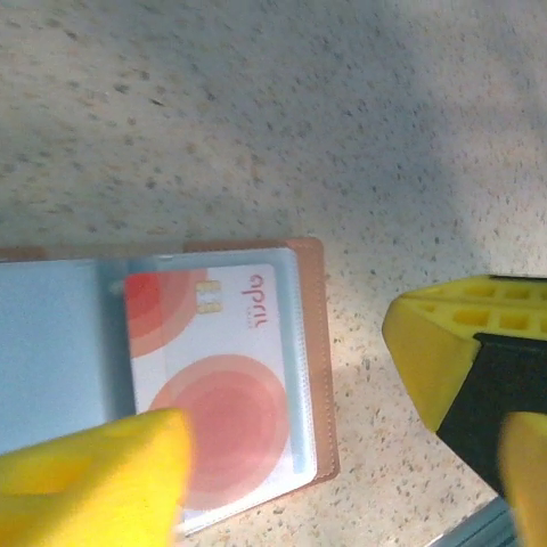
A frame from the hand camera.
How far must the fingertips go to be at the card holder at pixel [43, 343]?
~3.8 in.

